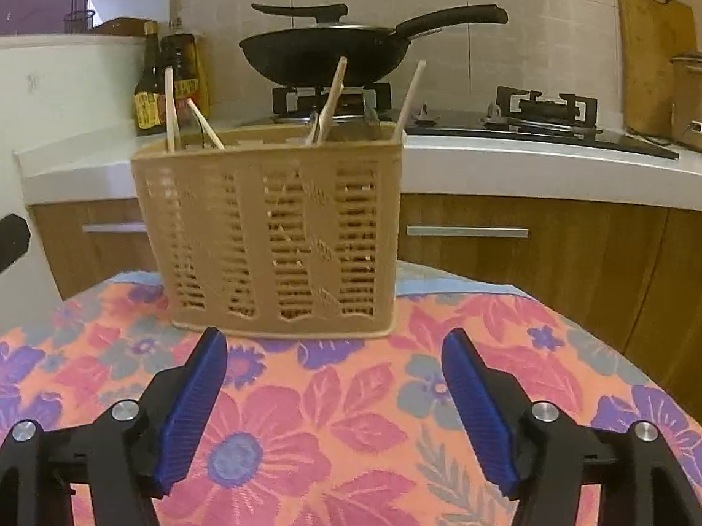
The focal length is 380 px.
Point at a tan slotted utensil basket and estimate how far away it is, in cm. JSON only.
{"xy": [272, 235], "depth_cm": 24.0}
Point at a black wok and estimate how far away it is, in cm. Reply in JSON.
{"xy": [296, 58], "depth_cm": 55.5}
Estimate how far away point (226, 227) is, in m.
0.241
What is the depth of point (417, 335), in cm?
27.4
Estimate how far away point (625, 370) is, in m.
0.208
